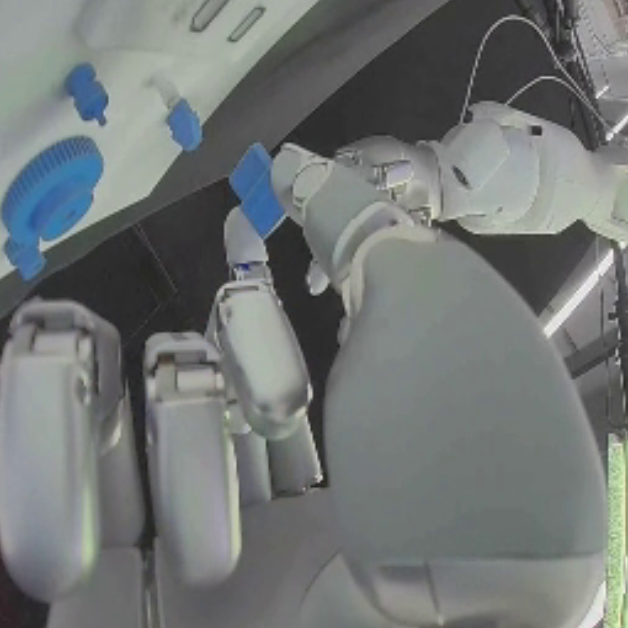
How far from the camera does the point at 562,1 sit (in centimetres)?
39.0

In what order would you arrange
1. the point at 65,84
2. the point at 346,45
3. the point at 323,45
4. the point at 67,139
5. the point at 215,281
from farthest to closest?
the point at 215,281
the point at 346,45
the point at 323,45
the point at 67,139
the point at 65,84

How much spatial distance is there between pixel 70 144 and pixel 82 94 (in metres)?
0.041

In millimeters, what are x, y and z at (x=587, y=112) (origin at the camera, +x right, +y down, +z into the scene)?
(534, -313, 461)

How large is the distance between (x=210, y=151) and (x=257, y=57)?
16.5 cm

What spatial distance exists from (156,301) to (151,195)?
0.614 metres

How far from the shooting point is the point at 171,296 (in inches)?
36.37

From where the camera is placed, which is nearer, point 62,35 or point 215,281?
point 62,35

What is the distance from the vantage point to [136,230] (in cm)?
87.4

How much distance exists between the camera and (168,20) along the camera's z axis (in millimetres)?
109

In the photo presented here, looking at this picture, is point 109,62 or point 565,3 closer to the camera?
point 109,62

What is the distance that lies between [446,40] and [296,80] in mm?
405

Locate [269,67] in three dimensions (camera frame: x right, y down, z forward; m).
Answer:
(-0.041, -0.177, 0.264)

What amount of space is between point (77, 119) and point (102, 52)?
3.5cm

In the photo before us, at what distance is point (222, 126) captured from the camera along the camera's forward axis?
1.059 ft

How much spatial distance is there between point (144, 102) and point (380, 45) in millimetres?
456

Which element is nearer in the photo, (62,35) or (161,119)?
(62,35)

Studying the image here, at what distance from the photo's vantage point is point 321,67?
377mm

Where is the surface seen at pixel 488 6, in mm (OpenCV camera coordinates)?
(346, -491, 488)

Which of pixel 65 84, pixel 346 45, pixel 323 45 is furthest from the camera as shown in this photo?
pixel 346 45

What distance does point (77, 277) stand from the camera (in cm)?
69.4

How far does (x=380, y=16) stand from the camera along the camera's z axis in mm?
323

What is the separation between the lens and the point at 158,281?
0.902 metres
